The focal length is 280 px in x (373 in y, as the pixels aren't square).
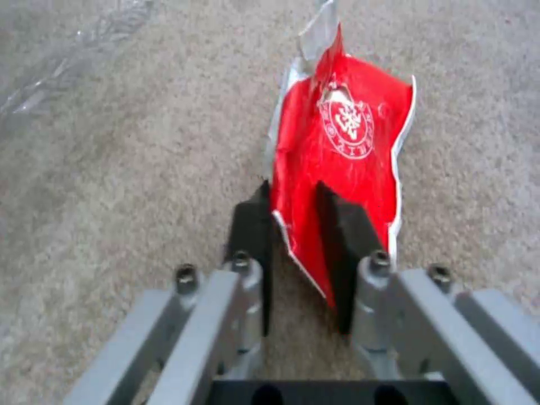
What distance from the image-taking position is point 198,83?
21.4 centimetres

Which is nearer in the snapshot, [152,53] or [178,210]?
[178,210]

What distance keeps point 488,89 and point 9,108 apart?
0.382m

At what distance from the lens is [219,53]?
0.236 metres

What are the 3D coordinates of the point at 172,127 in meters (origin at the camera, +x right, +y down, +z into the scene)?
(-0.068, -0.039, 0.189)

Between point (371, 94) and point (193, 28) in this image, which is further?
point (193, 28)

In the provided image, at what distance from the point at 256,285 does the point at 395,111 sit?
0.419 feet

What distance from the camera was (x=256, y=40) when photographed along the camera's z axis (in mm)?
252

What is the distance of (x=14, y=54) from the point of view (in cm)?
21.7

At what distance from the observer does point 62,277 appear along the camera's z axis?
0.441ft

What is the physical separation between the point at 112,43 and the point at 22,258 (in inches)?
6.21

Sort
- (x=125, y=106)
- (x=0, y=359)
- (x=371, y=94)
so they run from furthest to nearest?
1. (x=125, y=106)
2. (x=371, y=94)
3. (x=0, y=359)

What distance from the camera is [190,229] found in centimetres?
15.1

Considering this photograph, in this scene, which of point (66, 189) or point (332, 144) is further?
point (66, 189)

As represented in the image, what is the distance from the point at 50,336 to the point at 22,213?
6.2 cm

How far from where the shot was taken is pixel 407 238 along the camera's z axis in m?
0.159

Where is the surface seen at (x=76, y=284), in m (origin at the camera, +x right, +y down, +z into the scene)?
(-0.095, 0.030, 0.133)

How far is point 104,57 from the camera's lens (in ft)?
0.729

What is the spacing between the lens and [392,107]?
0.532ft

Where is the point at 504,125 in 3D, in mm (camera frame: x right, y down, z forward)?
(191, -47, 223)

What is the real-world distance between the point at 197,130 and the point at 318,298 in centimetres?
11.7

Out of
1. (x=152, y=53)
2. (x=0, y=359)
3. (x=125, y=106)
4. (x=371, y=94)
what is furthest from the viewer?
(x=152, y=53)

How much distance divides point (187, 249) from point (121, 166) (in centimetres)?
6.5
